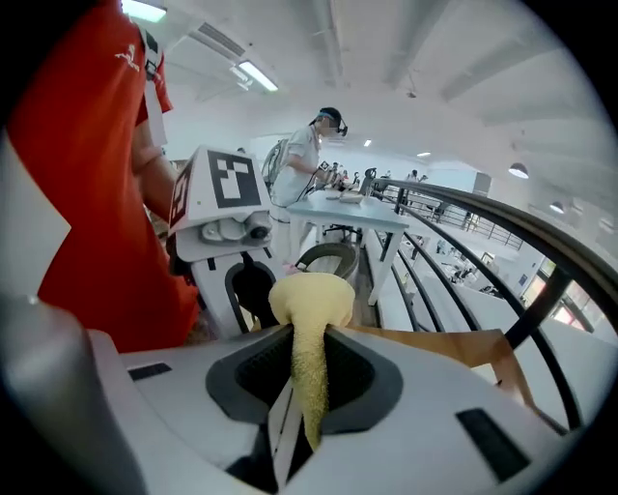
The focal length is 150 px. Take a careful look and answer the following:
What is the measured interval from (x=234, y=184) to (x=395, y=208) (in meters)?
1.577

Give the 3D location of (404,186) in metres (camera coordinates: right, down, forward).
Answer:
(0.862, -0.587, 1.100)

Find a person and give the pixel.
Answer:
(315, 155)

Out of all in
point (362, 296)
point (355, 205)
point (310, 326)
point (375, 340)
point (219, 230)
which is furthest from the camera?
point (362, 296)

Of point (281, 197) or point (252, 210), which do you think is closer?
point (252, 210)

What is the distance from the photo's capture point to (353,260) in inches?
22.44

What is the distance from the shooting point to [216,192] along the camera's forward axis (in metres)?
0.111

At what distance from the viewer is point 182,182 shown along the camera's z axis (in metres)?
0.104

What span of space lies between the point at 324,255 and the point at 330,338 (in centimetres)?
79.5

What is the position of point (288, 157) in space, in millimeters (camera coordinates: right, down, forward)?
(-114, -545, 748)

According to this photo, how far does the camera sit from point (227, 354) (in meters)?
0.057

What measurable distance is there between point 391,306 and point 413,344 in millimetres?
944

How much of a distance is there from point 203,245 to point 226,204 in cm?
4.3

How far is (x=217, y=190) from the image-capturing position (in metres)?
0.111

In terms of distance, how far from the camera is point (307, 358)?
3.62 inches

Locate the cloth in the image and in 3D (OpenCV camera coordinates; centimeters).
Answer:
(306,299), at (-0.1, 3.9, 11.4)

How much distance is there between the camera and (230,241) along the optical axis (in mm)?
136

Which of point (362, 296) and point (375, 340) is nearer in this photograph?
point (375, 340)

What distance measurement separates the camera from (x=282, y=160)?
0.789m
